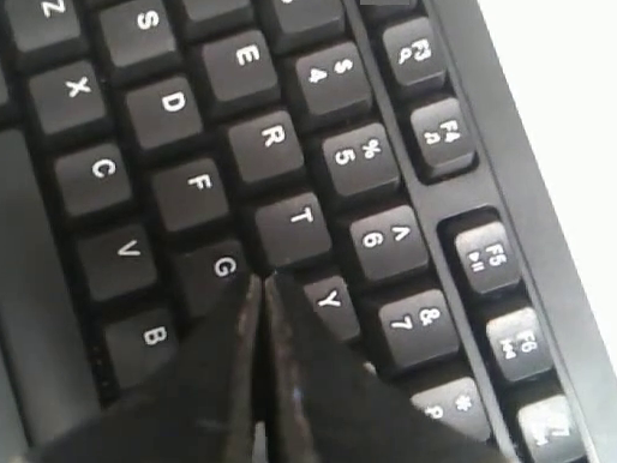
[request] Figure out whether the keyboard seen at <133, 113> lies left or right of the hand. Answer in a sentence.
[reply] Aligning the TCP with the keyboard seen at <133, 113> requires a shift to the left.
[request] In the end effector's frame, what's the up/down move from the current aim to the keyboard seen at <133, 113>, in cm? Roughly is fine. Answer in a sentence.
[reply] Relative to where the jaws point in the wrist view, the keyboard seen at <133, 113> is 4 centimetres up.
[request] How far should the end effector advance along its axis to be level with the keyboard seen at <133, 113>, in cm? Roughly is fine. Answer in a sentence.
[reply] For the fingertips to be even with the keyboard seen at <133, 113>, the arm must advance 3 centimetres.
